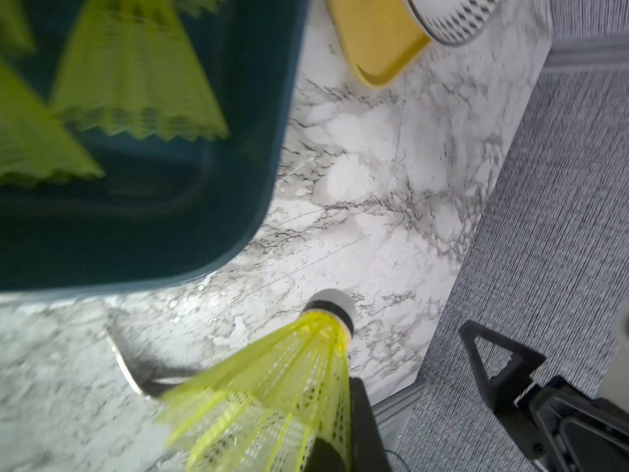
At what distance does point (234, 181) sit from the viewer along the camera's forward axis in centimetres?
15.3

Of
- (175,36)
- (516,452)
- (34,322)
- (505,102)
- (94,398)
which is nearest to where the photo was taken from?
(175,36)

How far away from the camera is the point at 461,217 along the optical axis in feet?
1.47

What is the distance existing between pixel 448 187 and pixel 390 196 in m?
0.14

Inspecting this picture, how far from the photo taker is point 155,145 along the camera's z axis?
16.0cm

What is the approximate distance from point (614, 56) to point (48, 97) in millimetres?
760

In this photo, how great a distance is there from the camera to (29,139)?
10.6cm

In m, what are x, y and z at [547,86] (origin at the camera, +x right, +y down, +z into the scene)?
(0.480, -0.289, 0.499)

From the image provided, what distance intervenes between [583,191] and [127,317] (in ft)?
2.26

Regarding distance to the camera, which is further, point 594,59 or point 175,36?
point 594,59

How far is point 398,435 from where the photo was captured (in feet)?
2.03

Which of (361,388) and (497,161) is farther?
(497,161)

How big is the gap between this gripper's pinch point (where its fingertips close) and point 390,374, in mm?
448

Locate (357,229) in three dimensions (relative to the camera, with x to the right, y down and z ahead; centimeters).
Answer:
(4.9, -0.7, 28.9)

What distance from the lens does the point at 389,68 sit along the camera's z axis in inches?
9.27

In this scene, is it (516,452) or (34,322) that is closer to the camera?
(34,322)

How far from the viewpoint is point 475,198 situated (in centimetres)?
45.7

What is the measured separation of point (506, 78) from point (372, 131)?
0.30 metres

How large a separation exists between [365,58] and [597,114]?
535mm

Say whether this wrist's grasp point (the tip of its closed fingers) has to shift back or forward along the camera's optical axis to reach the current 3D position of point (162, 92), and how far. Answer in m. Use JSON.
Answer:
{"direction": "forward", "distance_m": 0.018}

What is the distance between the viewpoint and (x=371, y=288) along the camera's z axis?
345 millimetres

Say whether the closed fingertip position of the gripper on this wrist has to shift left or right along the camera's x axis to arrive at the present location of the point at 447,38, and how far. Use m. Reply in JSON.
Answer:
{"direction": "right", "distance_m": 0.104}

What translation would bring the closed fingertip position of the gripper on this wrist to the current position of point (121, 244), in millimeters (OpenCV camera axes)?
(-105, -48, 48)

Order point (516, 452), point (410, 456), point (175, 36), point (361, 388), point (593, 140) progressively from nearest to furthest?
point (361, 388)
point (175, 36)
point (593, 140)
point (516, 452)
point (410, 456)

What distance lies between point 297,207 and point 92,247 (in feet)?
0.45

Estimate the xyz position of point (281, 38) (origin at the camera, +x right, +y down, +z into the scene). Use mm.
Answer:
(-14, -84, 124)

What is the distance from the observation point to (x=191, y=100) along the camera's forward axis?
0.12m
